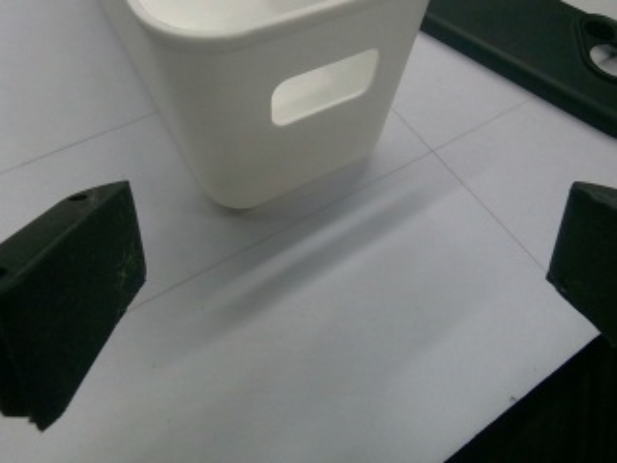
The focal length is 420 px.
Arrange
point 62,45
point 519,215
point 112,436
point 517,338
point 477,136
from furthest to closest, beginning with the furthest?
point 62,45 → point 477,136 → point 519,215 → point 517,338 → point 112,436

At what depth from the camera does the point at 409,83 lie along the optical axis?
0.754 feet

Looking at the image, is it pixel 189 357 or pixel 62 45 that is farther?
pixel 62 45

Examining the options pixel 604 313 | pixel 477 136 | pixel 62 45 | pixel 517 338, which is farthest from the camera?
pixel 62 45

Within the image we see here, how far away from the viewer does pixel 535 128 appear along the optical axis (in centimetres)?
21.7

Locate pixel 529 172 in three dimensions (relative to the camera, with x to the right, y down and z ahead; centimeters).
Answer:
(10.9, -2.9, 20.2)

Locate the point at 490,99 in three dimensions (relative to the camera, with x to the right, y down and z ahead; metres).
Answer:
(0.100, -0.073, 0.226)

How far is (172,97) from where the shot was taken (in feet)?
0.415

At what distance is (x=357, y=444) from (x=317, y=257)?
2.82 inches

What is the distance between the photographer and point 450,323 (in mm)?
163

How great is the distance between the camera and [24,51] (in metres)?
0.233

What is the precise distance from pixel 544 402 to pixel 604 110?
0.507 feet

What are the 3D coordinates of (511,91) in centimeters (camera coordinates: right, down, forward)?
(11.4, -7.8, 23.0)

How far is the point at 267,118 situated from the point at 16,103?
0.518ft

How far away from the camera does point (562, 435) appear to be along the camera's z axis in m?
0.144

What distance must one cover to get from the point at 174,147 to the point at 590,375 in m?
0.202

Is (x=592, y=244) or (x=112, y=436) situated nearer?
(x=592, y=244)

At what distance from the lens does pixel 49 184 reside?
18.9cm

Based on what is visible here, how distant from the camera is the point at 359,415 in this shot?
0.145 m

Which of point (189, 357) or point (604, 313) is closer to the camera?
point (604, 313)

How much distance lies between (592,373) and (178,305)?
0.529ft

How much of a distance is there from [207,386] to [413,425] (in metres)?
0.074

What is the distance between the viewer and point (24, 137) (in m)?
0.202
